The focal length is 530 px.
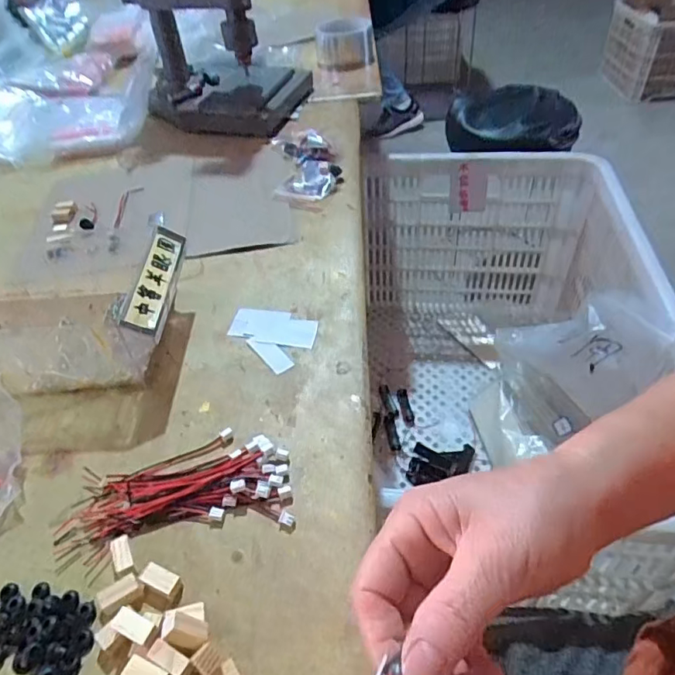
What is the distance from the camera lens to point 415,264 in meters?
0.990

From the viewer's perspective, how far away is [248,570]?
30.2 cm

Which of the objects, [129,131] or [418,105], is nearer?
[129,131]

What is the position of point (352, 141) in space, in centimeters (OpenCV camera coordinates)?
(1.8, -24.6, 66.3)

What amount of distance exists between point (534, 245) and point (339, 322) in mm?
626

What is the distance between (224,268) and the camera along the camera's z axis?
501 mm

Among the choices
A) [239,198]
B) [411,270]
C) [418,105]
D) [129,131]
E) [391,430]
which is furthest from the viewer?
[418,105]

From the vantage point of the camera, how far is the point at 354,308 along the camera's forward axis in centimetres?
44.7

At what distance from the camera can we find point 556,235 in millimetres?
914

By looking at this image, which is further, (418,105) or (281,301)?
(418,105)

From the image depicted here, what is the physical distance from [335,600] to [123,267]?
359 millimetres

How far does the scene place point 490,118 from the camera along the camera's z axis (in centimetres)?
128.6

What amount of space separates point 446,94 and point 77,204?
2020 millimetres

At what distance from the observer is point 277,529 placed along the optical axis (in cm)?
31.6

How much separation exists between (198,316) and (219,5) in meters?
0.440

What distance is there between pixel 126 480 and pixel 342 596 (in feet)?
0.516

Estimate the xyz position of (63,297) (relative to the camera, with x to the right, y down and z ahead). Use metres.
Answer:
(-0.251, -0.037, 0.486)

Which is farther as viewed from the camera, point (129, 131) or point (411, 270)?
point (411, 270)

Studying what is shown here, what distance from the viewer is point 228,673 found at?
0.258 m

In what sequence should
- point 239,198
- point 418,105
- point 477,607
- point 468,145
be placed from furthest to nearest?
point 418,105 > point 468,145 > point 239,198 > point 477,607

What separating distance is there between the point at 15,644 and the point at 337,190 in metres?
0.475

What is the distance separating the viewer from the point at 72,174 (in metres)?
0.645

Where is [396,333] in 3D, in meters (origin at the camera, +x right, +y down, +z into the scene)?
(0.111, -0.008, 1.000)
